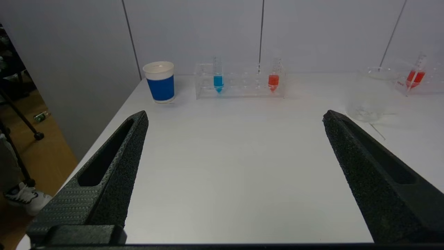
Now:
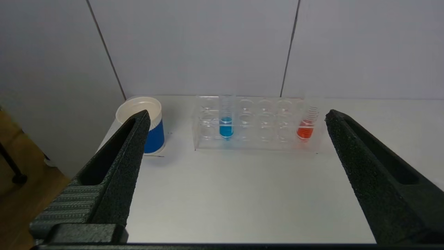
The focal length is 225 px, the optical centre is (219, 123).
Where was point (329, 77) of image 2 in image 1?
[292, 50]
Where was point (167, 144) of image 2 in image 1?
[176, 98]
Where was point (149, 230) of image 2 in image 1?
[167, 136]
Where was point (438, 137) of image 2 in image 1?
[372, 83]
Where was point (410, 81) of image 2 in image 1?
[351, 50]
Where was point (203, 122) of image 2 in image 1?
[202, 81]
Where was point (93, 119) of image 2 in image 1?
[111, 100]
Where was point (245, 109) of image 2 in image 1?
[232, 74]
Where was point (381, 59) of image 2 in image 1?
[327, 33]
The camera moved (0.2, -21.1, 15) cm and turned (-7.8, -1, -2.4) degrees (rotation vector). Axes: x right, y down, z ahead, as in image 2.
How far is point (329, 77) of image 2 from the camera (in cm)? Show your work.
Same point in image 1: (292, 50)
Lens distortion: small
Without the rotation = (292, 50) rotated by (7.8, 1, 2.4) degrees = (304, 17)
Disparity in y = 17 - 77 = -60 px
Pixels from centre = 17 - 123 = -106 px
Depth = (focal length · move down - pixels from centre · move ahead) / disparity = (225 · (-21.1) - (-106) · 15) / (-60) = (-4747.5 - (-1590)) / (-60) = -3157.5 / (-60) = 52.6 cm
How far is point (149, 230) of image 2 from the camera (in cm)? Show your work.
Same point in image 1: (167, 136)
Lens distortion: small
Without the rotation = (167, 136) rotated by (7.8, 1, 2.4) degrees = (171, 103)
Disparity in y = 103 - 230 = -127 px
Pixels from centre = 103 - 123 = -20 px
Depth = (focal length · move down - pixels from centre · move ahead) / disparity = (225 · (-21.1) - (-20) · 15) / (-127) = (-4747.5 - (-300)) / (-127) = -4447.5 / (-127) = 35.0 cm
